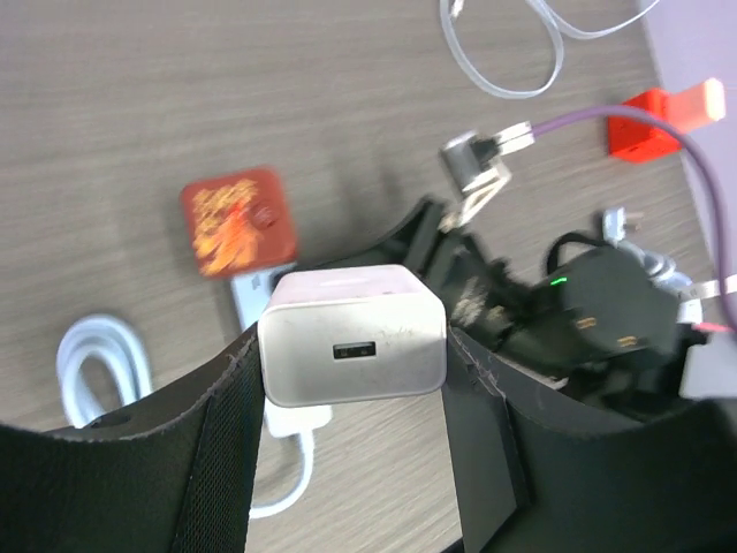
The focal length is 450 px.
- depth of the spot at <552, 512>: 6.6 centimetres
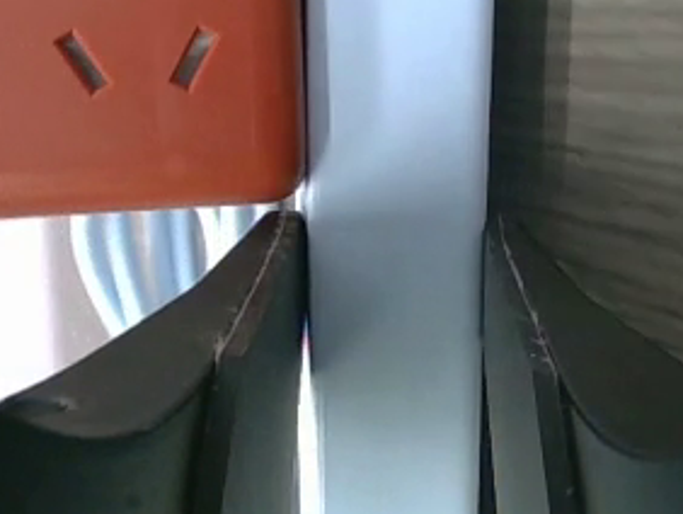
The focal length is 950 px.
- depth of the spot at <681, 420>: 7.5 centimetres
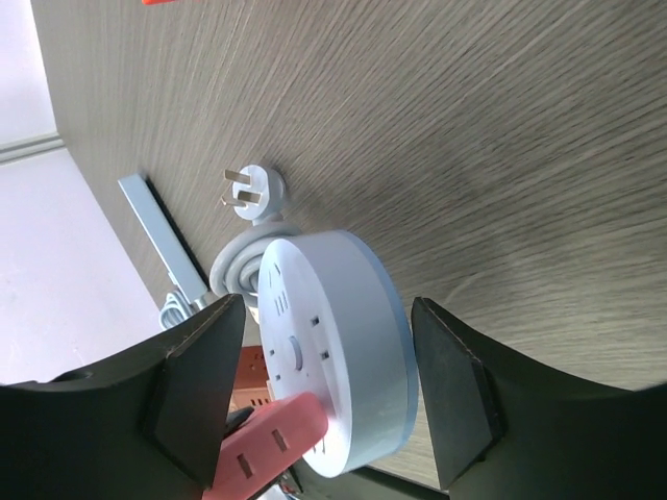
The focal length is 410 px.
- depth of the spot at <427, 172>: 18.1 centimetres
